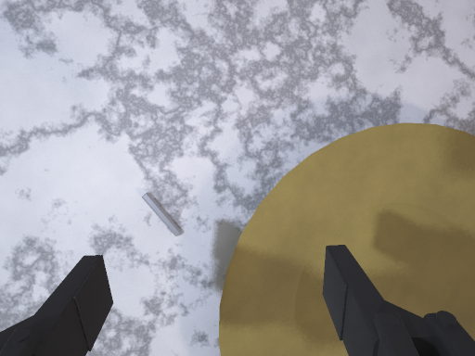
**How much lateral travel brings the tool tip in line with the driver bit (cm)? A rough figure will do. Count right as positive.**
-4

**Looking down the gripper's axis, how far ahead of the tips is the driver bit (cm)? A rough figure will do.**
9

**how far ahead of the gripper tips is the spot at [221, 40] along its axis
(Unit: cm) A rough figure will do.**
13

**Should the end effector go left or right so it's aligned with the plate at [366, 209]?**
right

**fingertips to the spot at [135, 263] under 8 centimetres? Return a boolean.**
false

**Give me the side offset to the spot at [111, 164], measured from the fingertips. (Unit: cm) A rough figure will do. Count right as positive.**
-7

